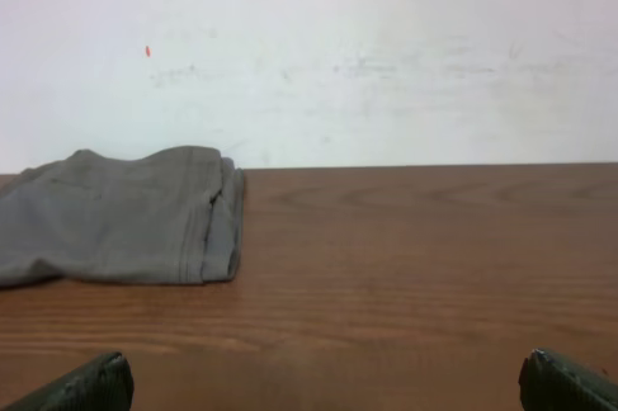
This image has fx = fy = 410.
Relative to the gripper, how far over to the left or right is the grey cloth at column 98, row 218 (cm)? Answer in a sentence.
For the fingers to line up with the grey cloth at column 98, row 218, the hand should shift 23.6cm to the left.

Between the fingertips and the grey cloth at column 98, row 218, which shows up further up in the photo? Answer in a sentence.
In the photo, the grey cloth at column 98, row 218 appears further up.

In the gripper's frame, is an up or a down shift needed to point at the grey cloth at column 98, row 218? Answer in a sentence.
To aim directly at the grey cloth at column 98, row 218, the end effector must shift, in its own frame, down.

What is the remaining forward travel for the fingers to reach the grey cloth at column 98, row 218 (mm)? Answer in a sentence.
Depth-wise, along the approach, the grey cloth at column 98, row 218 lies in front of the fingers by 310mm.

